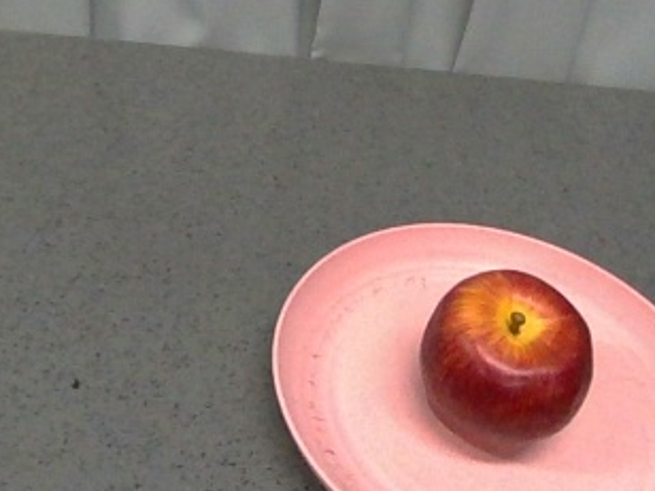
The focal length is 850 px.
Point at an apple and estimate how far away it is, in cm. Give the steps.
Position in the image: (507, 358)
Opposite edges: (460, 437), (550, 285)
Size in the image = sqrt((550 - 460)**2 + (437 - 285)**2) = 177 px
Physical size ~ 8.4 cm
Distance from the camera = focal length * physical size / size in the image = 850 * 8.4 / 177 = 40.3 cm
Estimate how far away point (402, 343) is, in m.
0.469
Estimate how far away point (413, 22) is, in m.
0.736
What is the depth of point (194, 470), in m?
0.404
